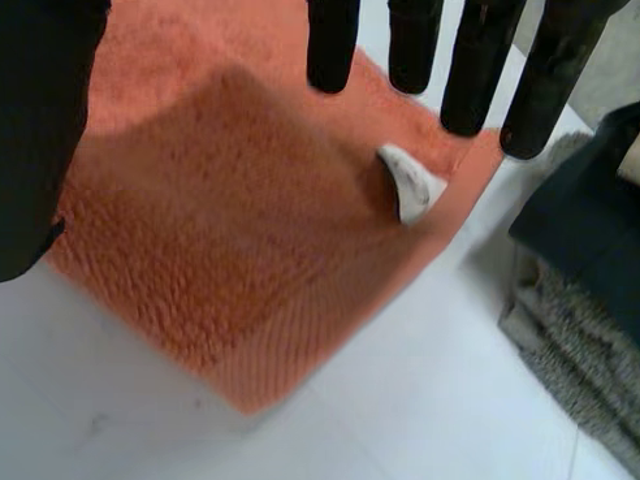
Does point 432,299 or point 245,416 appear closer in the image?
point 245,416

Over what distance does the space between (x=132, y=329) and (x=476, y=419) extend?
0.413 feet

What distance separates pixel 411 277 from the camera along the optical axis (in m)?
0.20

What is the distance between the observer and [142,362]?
0.12 meters

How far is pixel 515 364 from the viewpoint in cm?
21.7

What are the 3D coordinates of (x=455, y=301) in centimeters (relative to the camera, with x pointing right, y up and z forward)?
(5.7, -2.6, 21.7)

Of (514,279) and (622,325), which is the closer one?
(622,325)

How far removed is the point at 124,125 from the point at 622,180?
167 millimetres

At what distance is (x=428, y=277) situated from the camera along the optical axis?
0.701 ft

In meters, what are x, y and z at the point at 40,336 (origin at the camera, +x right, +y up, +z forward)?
(-0.063, -0.022, 0.114)

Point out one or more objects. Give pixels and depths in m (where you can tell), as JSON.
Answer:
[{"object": "nubby grey towel", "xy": [610, 381], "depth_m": 0.202}, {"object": "small white label", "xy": [410, 185]}, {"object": "dark cloth", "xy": [610, 240], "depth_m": 0.176}]

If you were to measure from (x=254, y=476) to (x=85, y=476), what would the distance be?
0.129 feet

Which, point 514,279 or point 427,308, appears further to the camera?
point 514,279

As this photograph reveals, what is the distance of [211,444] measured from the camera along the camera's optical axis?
123 mm

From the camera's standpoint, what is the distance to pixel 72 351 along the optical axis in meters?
0.12

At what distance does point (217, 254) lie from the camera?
0.15 metres

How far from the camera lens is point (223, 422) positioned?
0.419 feet
